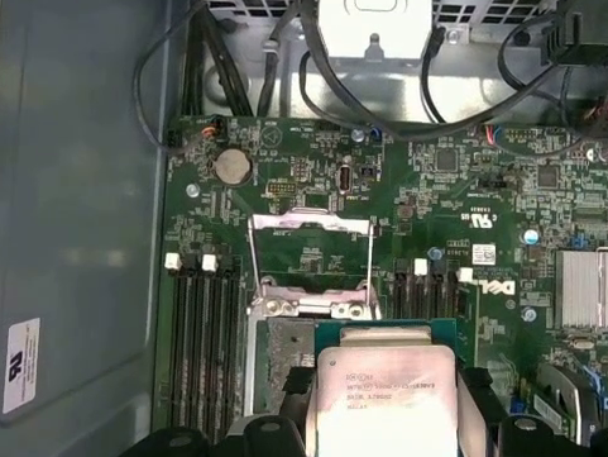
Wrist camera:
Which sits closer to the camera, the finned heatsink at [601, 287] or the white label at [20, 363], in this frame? The white label is nearer the lens.
